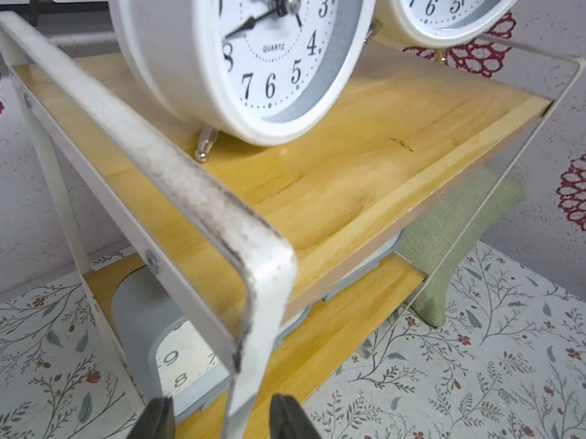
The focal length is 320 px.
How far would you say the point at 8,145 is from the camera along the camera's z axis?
330 mm

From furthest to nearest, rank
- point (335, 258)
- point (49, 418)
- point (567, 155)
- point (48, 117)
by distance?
point (567, 155) → point (49, 418) → point (48, 117) → point (335, 258)

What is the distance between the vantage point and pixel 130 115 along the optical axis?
0.084 metres

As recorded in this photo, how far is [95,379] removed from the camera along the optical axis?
338 mm

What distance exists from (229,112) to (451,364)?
509 millimetres

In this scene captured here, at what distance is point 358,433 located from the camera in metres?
0.383

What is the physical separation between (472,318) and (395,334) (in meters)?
0.147

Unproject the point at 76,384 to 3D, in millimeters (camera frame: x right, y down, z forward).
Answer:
(-260, 186, 328)

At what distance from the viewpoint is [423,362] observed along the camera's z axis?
0.480m

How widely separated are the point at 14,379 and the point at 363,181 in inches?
17.45

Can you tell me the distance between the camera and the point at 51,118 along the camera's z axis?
11.9 centimetres

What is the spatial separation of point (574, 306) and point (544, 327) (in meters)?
0.101

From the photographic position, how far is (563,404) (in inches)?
19.39

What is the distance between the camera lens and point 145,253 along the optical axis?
87 mm

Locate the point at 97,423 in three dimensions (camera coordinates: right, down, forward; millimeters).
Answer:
(-217, 214, 307)

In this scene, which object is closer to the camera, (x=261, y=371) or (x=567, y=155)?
(x=261, y=371)

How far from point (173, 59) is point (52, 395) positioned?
0.406 metres

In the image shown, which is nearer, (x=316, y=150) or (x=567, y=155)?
(x=316, y=150)

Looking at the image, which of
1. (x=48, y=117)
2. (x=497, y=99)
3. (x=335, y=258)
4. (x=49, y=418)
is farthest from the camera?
(x=49, y=418)

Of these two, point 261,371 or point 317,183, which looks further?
point 317,183

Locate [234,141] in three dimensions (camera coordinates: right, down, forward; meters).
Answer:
(-0.026, -0.031, 0.135)

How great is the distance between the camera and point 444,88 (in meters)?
0.242

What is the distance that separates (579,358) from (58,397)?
73.4cm
